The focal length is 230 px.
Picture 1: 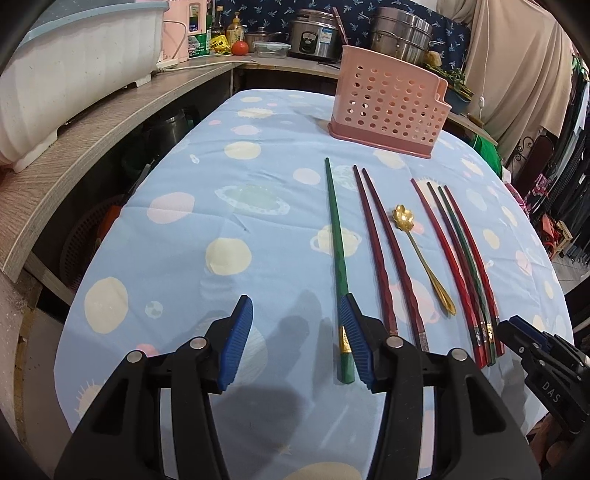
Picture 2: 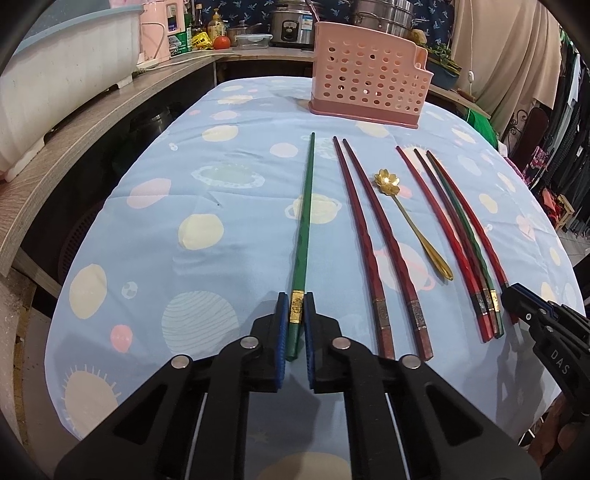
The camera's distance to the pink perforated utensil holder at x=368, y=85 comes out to 25.8 cm.
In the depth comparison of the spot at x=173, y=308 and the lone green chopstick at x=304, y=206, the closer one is the spot at x=173, y=308.
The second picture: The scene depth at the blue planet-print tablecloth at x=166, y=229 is 15.6 cm.
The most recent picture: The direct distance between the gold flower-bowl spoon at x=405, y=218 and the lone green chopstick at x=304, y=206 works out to 8.8 cm.
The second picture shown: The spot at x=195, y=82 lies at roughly 52.2 cm from the camera.
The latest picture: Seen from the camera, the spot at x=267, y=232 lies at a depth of 16.0 cm.
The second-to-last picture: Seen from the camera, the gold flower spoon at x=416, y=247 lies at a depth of 19.5 cm.
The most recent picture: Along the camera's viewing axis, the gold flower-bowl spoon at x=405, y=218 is 17.8 cm out.
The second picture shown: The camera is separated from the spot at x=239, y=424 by 4.3 cm.
